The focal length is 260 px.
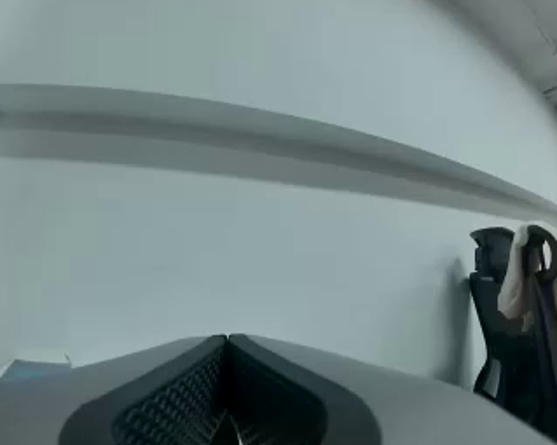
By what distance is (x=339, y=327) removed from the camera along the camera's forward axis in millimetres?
796

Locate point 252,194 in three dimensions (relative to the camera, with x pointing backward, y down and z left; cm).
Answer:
(-72.3, -7.7, 7.1)

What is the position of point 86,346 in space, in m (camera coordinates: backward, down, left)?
(-0.524, 0.321, 0.463)

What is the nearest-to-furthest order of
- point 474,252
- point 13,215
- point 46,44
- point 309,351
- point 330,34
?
point 309,351 < point 46,44 < point 13,215 < point 330,34 < point 474,252

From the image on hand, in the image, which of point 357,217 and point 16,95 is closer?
point 16,95

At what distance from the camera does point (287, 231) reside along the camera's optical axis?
29.71 inches

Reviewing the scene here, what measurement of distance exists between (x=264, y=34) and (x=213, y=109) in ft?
0.884

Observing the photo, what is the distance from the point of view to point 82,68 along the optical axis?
430 millimetres

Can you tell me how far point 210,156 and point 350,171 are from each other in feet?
1.490

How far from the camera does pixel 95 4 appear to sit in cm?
44.3

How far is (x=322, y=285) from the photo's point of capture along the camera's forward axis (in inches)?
30.86

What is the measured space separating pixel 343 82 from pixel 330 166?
0.257m

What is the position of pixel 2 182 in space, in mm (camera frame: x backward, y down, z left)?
(-463, -93, 712)

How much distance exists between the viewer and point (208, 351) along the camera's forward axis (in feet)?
0.306

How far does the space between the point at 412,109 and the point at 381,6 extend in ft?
1.594

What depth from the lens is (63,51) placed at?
1.346 feet

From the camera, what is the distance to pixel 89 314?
1.765ft

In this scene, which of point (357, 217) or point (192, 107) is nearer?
point (192, 107)

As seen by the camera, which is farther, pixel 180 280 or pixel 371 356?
pixel 371 356

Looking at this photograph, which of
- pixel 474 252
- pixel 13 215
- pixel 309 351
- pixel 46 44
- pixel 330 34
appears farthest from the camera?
pixel 474 252

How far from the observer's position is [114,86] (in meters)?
0.466

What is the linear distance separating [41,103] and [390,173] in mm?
1111

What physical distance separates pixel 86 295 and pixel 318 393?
68.5cm
